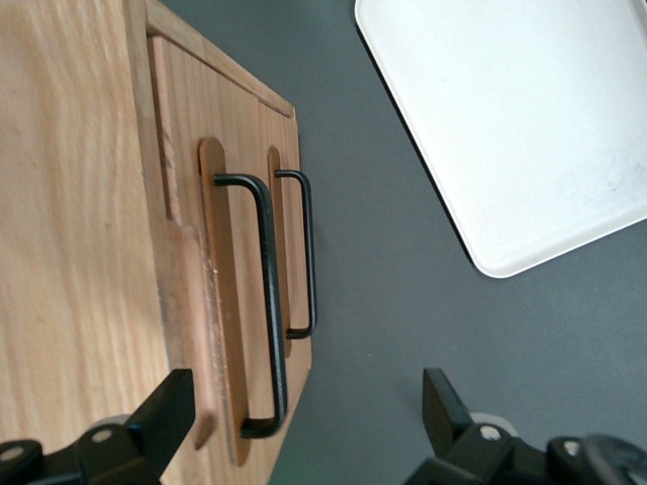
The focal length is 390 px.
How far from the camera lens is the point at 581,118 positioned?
43.8cm

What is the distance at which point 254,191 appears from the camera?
225 millimetres

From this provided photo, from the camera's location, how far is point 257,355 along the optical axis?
286mm

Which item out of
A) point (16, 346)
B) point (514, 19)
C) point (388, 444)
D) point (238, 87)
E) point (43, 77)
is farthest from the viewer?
point (388, 444)

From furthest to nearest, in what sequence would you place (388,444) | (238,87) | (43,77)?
(388,444), (238,87), (43,77)

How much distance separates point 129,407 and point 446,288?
0.40 m

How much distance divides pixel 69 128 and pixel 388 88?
1.212ft

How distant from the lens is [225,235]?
0.24m

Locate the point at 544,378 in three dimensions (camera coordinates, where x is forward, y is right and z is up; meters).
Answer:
(0.502, 0.281, -0.176)

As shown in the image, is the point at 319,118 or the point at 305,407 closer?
the point at 319,118

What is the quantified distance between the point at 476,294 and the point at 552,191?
152 millimetres

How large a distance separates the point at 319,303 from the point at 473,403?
0.813 ft

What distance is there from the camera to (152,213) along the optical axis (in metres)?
0.18

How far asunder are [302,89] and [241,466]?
0.41 m

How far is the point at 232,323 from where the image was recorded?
0.24 meters

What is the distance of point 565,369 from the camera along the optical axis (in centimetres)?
49.6

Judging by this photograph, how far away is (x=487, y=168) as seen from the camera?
462 millimetres

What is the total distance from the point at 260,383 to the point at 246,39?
1.322ft

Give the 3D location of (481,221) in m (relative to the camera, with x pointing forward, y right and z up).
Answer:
(0.475, 0.187, 0.026)

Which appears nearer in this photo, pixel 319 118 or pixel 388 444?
pixel 319 118

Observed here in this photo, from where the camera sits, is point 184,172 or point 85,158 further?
point 184,172

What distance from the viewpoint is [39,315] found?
0.19 metres

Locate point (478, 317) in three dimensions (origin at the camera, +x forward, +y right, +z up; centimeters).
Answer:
(50.0, 19.4, -9.6)
